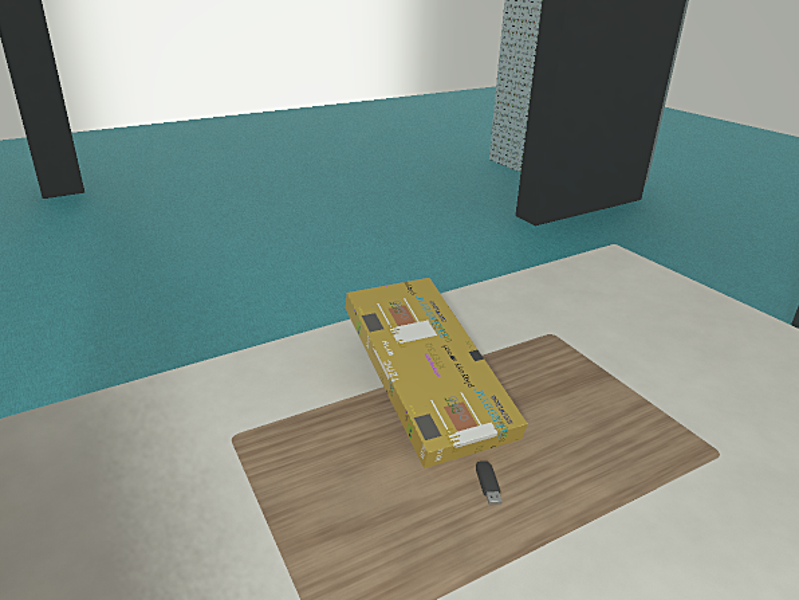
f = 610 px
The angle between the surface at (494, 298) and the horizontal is 0°.
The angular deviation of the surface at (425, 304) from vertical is 77°.
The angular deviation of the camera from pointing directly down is 60°.
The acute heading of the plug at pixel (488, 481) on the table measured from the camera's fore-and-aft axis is 8°.
